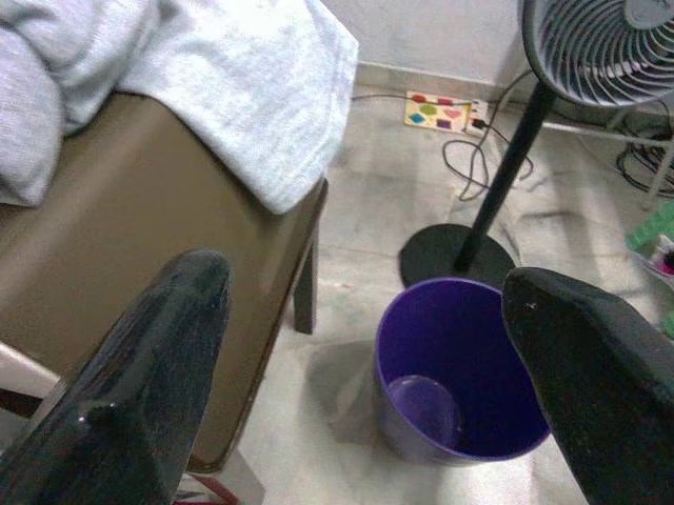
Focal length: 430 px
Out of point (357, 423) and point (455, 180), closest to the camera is point (357, 423).
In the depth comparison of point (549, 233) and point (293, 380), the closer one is point (293, 380).
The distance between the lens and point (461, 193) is 48 in.
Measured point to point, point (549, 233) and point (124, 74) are 46 in apart.
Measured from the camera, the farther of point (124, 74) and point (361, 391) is point (361, 391).
